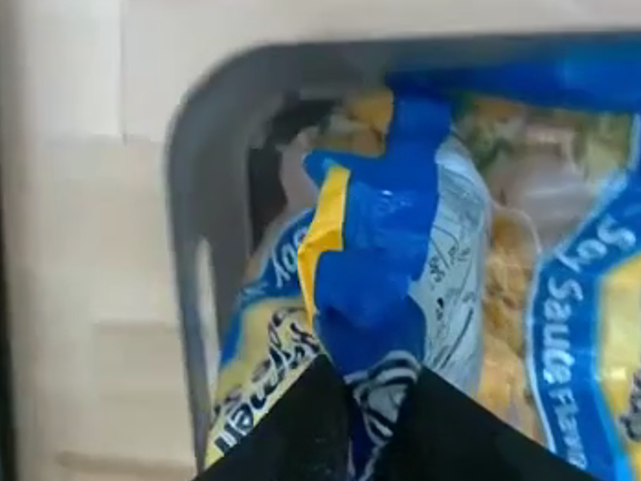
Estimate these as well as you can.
lens-to-bin located at <191, 169> distance - 19.7 centimeters.
the surface at <439, 35> depth - 19.2 centimeters.
estimated depth of the surface at <311, 458> - 6.4 centimeters.
distance the surface at <632, 30> to the bin located at <191, 169> - 14.9 centimeters.
farther target (the surface at <158, 215>, the surface at <416, 362>) - The surface at <158, 215>.
dist the surface at <359, 54> to the surface at <61, 67> - 9.4 centimeters.
the surface at <61, 67> z-depth - 18.7 centimeters.
camera-to-surface at <359, 54> distance - 19.1 centimeters.
